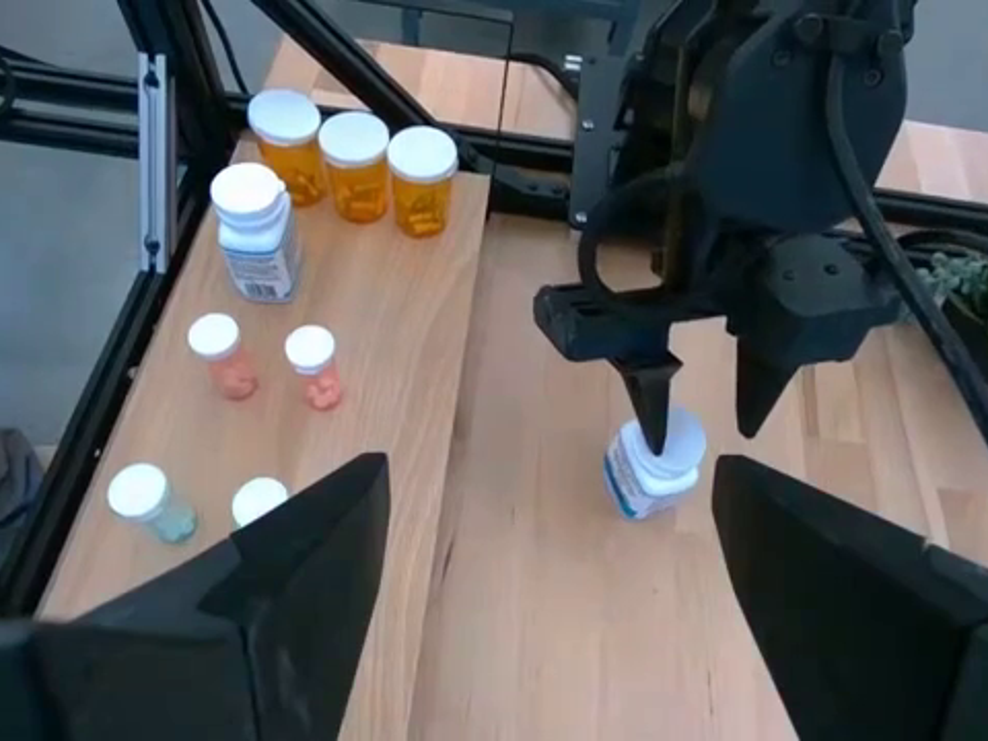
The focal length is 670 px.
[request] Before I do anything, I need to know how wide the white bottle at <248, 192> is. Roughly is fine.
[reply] Approximately 4 cm
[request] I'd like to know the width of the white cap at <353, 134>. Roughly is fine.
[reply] Approximately 4 cm
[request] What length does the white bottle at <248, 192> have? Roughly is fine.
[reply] Approximately 9 cm
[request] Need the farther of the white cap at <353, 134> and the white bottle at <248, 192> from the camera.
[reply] The white cap
